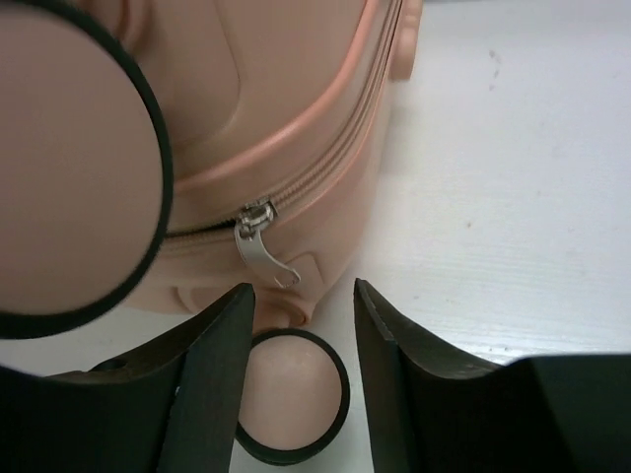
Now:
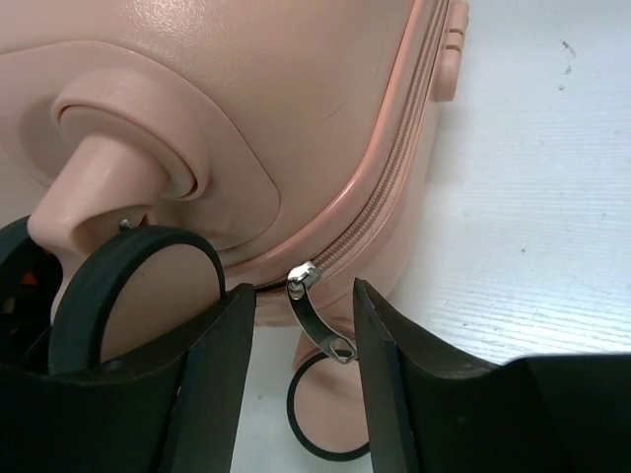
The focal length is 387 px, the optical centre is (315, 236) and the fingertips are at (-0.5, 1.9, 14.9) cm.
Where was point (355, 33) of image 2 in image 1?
out of view
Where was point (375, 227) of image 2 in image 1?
[339, 169]
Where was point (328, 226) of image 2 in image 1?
[293, 149]
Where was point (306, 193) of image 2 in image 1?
[273, 89]
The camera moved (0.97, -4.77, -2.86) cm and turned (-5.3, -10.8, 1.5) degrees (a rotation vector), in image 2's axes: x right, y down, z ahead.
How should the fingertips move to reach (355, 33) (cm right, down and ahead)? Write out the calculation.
Match in image 1: out of view, so can't triangulate
Depth by eye ≈ 14.6 cm
Right of the camera = (x − centre x) × depth ÷ focal length = (355 − 315) × 14.6 ÷ 387 = 1.5 cm
Down from the camera = (y − centre y) × depth ÷ focal length = (33 − 236) × 14.6 ÷ 387 = -7.7 cm
From the fingertips = (right, down, depth) − fingertips = (1.5, -7.7, 14.6) − (-0.5, 1.9, 14.9) = (2.0, -9.6, -0.3) cm
Would closing now pinch that exact spot? no
